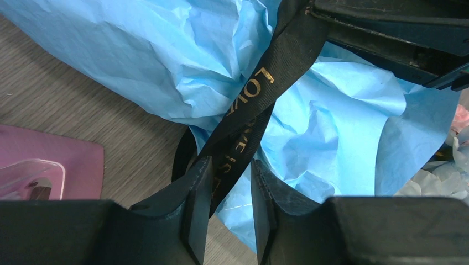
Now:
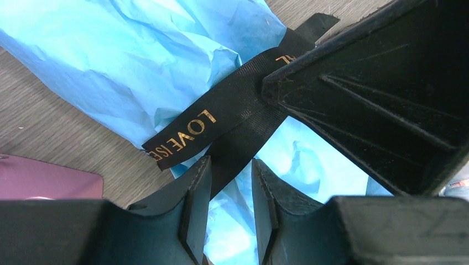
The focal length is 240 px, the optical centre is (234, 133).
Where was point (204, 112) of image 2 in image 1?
moved
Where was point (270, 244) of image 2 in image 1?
on the gripper
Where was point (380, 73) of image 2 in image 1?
moved
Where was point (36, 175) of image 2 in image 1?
[32, 142]
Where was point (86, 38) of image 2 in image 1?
out of view
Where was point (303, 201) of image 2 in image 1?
on the gripper
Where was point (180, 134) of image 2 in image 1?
moved
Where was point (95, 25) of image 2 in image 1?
out of view
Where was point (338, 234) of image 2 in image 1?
on the gripper
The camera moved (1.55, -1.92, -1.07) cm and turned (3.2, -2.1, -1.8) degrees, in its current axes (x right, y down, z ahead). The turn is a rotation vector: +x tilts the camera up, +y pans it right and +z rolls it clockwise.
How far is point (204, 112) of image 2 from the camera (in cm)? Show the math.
Same point in image 1: it moved, so can't triangulate
Depth by eye ≈ 13.2 cm
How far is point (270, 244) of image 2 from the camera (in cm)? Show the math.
Same point in image 1: it moves with the camera, so can't triangulate
Depth by eye ≈ 6.4 cm
